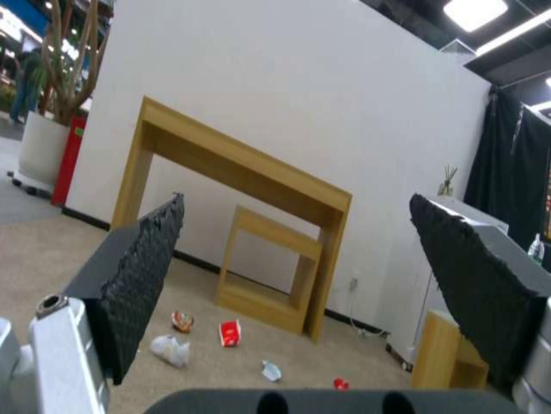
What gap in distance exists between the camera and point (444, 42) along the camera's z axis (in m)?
4.56

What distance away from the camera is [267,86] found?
215.8 centimetres

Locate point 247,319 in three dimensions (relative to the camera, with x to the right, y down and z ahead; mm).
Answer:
(-156, 491, 1598)

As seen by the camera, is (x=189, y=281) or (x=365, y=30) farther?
(x=365, y=30)

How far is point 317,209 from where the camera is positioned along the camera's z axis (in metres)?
1.88

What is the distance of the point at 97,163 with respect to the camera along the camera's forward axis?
1993 millimetres

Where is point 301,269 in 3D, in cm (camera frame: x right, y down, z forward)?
(19.0, 33.3, 194.6)

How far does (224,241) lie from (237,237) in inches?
4.15

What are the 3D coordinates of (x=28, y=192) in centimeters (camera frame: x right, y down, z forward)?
(-186.6, -7.6, 208.6)

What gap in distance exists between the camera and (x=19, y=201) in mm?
1847

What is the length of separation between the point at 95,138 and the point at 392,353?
8.262 ft

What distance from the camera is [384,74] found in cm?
229.9

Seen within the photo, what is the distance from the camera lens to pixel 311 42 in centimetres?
219.3

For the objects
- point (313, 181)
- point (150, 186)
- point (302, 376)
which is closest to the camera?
point (302, 376)

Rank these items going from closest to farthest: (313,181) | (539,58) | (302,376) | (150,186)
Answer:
(302,376)
(313,181)
(150,186)
(539,58)

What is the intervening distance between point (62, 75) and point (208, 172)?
1.36 metres

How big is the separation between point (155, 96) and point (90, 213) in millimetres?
789

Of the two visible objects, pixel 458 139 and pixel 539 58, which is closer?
pixel 458 139

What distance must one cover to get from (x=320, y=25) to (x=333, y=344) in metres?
1.81

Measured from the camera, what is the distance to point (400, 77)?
7.623 ft

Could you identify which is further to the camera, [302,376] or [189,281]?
[189,281]

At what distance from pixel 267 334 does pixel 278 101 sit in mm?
1322

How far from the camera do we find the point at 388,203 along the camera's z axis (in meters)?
2.37
